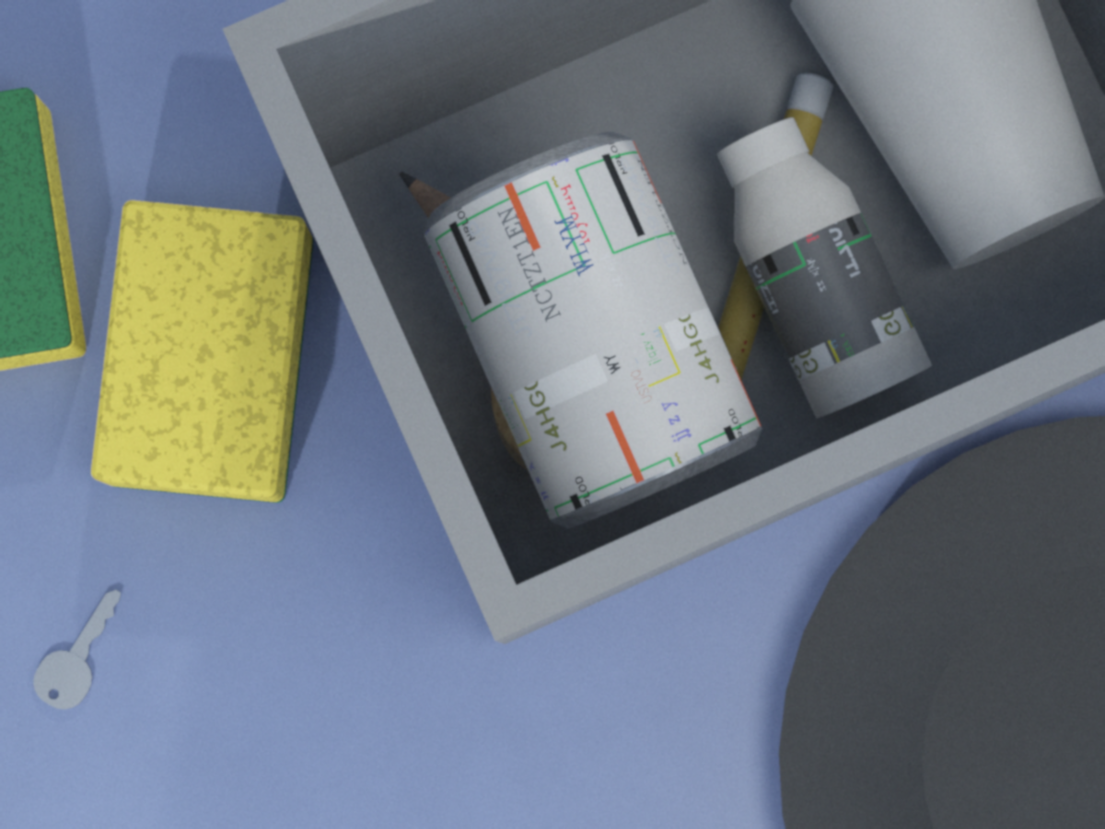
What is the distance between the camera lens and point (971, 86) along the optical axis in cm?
77.1

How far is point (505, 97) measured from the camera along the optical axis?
0.847 m

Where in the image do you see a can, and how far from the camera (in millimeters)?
(591, 327), 694 millimeters

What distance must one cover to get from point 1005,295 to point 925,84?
0.336 feet

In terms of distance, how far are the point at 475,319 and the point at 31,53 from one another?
243 mm

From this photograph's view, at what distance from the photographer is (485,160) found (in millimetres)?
844

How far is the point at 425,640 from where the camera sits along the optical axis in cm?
82.8

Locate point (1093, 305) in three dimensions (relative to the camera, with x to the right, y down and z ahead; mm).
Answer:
(200, -40, 839)

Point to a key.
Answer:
(74, 663)

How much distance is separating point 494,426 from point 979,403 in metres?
0.222

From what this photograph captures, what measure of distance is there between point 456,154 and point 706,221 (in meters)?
0.097

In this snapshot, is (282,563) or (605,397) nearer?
(605,397)

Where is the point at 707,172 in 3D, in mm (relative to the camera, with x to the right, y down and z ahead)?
(58, -90, 844)

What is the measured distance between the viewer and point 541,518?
2.723ft

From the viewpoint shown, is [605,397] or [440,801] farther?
[440,801]

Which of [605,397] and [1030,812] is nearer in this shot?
[605,397]

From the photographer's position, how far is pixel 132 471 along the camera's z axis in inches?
31.48

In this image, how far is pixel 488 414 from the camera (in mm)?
834

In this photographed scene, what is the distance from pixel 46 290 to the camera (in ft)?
2.655
